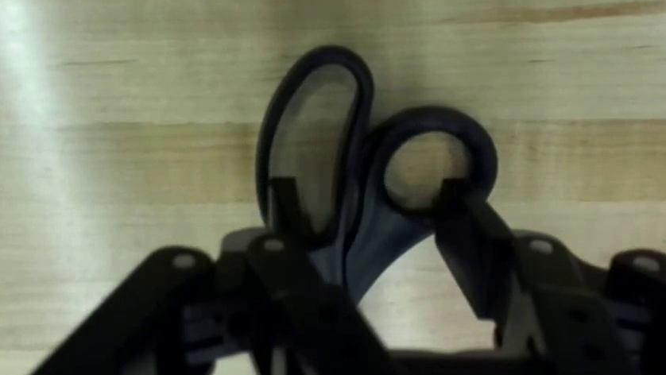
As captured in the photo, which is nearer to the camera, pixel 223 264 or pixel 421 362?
pixel 421 362

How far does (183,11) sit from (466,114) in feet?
0.295

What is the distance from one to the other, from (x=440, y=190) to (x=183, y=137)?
0.082 metres

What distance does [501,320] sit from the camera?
0.136 meters

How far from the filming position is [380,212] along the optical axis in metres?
0.183

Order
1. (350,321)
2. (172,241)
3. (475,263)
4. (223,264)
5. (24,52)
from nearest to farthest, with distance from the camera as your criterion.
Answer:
(350,321), (223,264), (475,263), (24,52), (172,241)

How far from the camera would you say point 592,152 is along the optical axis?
18.9 centimetres

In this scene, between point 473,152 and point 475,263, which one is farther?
point 473,152

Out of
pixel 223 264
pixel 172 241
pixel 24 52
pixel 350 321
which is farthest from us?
pixel 172 241

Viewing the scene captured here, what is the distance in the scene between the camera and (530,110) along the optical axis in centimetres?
18.3

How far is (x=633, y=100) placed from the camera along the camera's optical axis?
7.27 inches

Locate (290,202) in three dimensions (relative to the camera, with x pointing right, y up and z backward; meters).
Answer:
(-0.011, -0.004, -0.149)

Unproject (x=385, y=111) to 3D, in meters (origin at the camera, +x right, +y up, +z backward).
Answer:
(0.016, 0.023, -0.180)

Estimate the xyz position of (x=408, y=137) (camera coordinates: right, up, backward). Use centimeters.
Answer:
(2.2, 1.5, -17.9)

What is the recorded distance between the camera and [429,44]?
0.574 ft

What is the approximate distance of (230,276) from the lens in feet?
0.395

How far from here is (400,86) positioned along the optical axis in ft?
0.584

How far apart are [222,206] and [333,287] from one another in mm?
89

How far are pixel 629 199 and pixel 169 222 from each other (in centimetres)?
14.5

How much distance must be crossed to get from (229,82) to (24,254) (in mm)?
90

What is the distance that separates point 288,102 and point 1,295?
11.7 cm

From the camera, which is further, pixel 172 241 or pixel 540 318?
pixel 172 241

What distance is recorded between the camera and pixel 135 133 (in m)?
0.176
